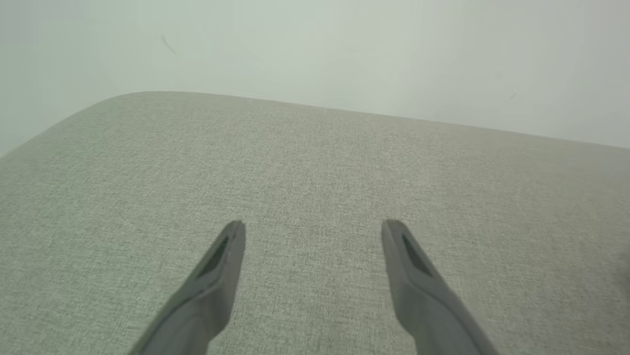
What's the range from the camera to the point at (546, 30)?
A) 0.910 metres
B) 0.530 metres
B
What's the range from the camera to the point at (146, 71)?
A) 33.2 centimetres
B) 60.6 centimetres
B
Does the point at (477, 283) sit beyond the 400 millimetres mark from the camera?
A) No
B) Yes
A
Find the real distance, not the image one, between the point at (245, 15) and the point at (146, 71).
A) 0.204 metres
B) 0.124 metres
A
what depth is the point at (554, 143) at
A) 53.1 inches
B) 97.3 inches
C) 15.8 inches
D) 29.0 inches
C
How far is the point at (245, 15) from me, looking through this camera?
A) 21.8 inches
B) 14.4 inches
A
